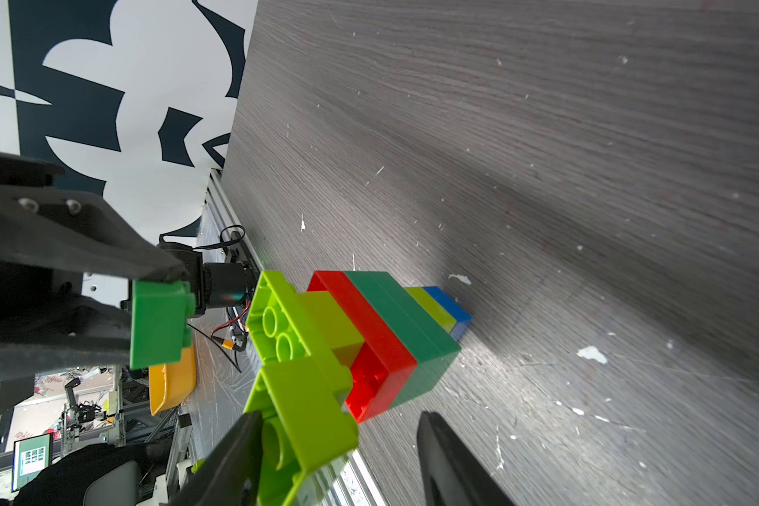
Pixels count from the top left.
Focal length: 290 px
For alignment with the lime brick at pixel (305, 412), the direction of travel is left.
